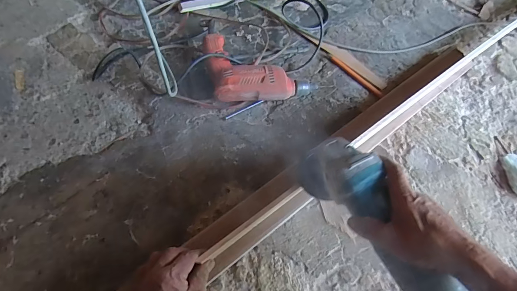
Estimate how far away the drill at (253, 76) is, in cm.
67.2
